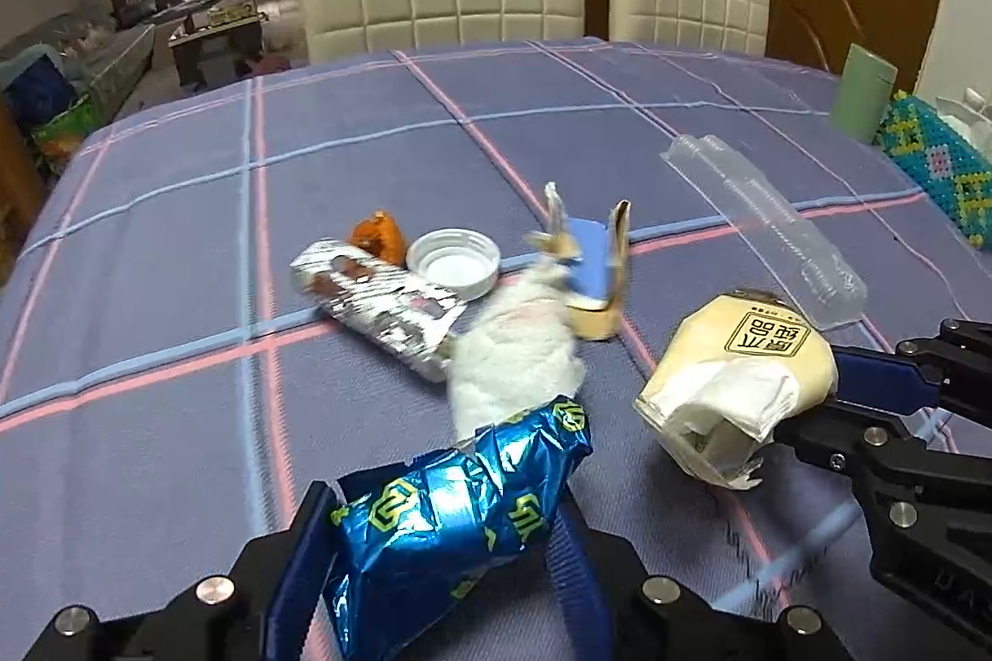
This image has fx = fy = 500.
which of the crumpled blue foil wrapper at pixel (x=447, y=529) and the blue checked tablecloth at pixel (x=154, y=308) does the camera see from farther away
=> the blue checked tablecloth
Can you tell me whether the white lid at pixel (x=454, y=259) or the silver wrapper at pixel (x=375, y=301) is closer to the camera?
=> the silver wrapper
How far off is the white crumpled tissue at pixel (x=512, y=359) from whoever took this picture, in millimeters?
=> ~158 millimeters
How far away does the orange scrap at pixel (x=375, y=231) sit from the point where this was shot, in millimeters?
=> ~213 millimeters
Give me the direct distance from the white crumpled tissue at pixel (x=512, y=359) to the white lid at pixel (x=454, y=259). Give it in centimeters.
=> ~8.3 centimeters
